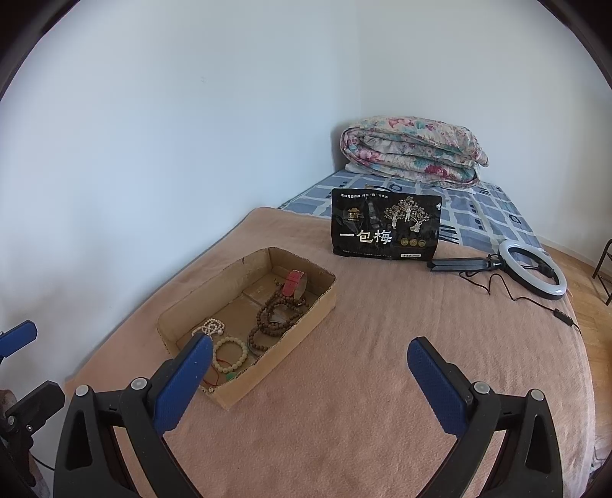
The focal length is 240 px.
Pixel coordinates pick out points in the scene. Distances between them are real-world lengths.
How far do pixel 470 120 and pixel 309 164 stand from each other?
1137 mm

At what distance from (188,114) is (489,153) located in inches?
64.64

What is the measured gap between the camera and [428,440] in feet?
0.66

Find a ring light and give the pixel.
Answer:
[534,273]

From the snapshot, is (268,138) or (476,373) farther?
(268,138)

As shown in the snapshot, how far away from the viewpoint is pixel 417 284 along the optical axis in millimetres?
433

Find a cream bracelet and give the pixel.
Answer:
[230, 354]

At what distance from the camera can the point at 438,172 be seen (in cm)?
94.4

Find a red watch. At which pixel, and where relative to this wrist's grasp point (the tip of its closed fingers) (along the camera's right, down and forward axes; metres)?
[293,283], offset (-0.023, -0.010, 0.237)

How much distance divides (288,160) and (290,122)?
14.9 cm

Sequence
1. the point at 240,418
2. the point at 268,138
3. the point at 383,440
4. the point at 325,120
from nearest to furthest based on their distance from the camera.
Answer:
the point at 383,440 → the point at 240,418 → the point at 268,138 → the point at 325,120

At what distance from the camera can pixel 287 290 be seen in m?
0.36

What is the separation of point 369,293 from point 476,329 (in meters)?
0.21

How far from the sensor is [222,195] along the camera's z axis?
587 mm

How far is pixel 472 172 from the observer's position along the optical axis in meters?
0.86

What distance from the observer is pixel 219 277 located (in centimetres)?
39.3

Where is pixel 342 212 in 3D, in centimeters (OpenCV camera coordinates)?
(7.2, -11.1, 48.0)

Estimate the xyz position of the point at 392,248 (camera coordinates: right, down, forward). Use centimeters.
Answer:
(18.2, -3.7, 48.7)

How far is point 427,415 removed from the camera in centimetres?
22.8

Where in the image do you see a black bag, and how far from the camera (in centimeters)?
[386, 225], 47.4 centimeters

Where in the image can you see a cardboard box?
(302, 318)

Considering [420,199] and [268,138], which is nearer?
[420,199]

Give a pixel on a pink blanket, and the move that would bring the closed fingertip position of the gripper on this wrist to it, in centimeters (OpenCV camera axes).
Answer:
(375,383), offset (8.9, 12.1, 15.0)
